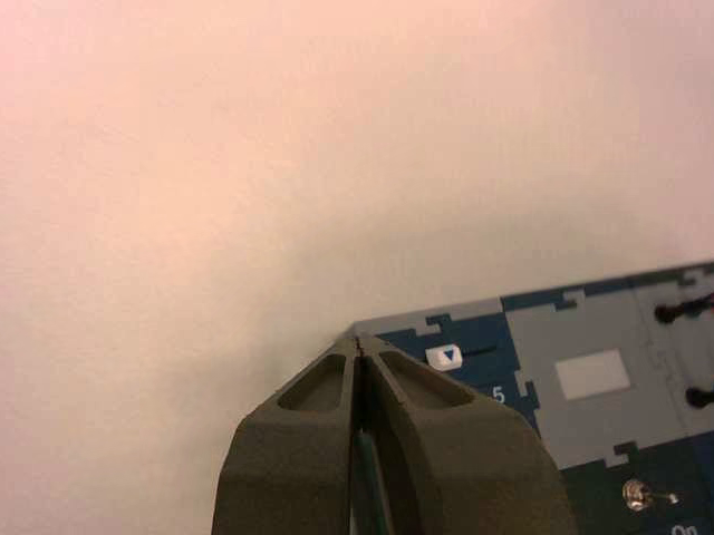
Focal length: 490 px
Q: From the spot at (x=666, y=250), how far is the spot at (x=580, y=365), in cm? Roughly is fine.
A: 22
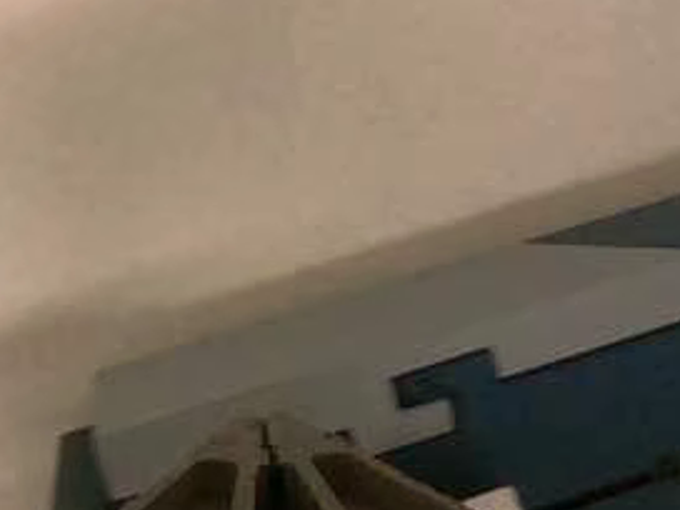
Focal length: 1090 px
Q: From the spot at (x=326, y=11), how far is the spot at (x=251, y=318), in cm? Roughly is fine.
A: 7
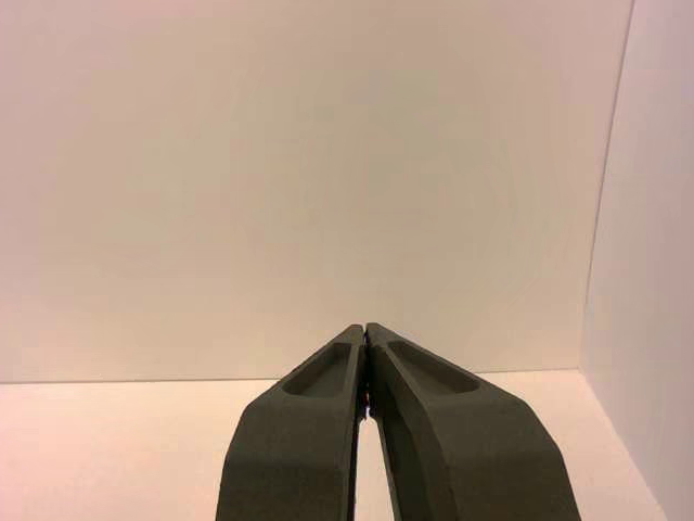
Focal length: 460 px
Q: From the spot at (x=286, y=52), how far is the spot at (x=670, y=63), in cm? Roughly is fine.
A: 39
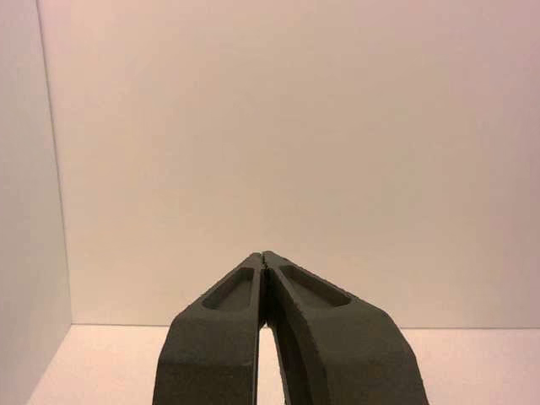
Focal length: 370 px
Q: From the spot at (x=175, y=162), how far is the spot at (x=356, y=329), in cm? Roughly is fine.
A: 54
